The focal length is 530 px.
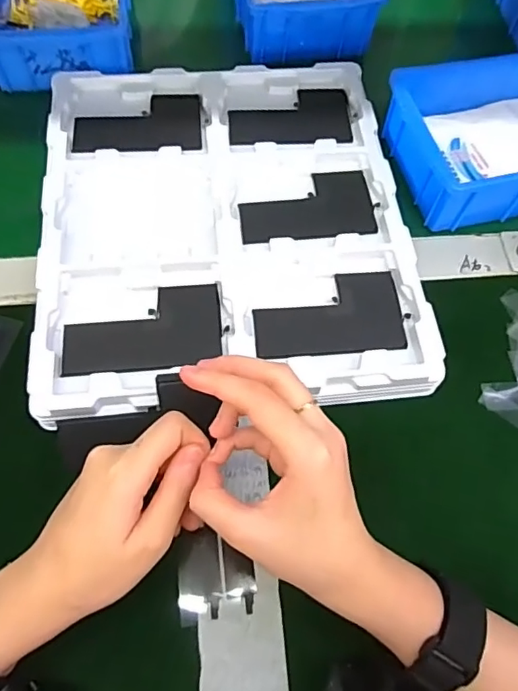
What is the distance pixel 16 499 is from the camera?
1.139 feet

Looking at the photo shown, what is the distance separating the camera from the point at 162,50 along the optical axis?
3.463ft

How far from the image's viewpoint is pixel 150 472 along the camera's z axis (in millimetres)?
271

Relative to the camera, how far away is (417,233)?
45.2cm

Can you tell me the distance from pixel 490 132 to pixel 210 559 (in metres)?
0.440

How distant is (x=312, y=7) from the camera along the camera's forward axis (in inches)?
19.14

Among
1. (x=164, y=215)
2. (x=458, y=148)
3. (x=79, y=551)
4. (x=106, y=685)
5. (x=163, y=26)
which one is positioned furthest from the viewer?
(x=163, y=26)

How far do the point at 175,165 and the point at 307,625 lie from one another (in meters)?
0.346

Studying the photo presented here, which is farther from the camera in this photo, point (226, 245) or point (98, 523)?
point (226, 245)

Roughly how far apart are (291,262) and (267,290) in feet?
0.102

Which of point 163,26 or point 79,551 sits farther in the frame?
point 163,26

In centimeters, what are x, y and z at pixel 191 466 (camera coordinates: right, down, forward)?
(-3.6, 6.4, 28.1)

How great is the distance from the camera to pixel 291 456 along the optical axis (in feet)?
0.803

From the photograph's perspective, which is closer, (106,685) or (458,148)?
(106,685)

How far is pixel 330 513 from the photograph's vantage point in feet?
0.826

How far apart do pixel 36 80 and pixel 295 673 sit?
518 mm

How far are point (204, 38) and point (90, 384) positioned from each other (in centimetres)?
98.7

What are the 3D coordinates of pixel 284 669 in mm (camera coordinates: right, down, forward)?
(15, 188, 308)

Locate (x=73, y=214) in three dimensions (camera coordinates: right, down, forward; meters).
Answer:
(-0.141, -0.099, 0.403)

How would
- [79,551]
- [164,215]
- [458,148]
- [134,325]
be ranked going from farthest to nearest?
[458,148], [164,215], [134,325], [79,551]

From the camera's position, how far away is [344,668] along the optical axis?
11.25 inches

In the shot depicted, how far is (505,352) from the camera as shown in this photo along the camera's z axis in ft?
1.338

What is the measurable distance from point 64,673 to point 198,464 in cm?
13.8
